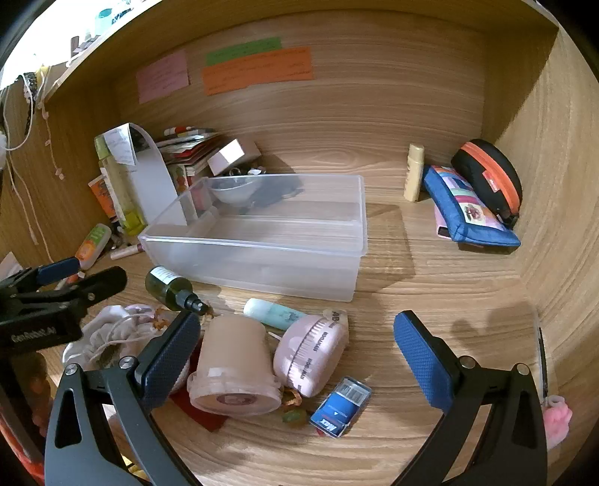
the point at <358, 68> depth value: 28.2 centimeters
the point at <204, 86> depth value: 33.5 centimeters
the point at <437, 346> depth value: 7.1 centimeters
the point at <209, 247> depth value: 21.8 centimeters
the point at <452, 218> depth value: 24.1 centimeters
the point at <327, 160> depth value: 40.3 centimeters
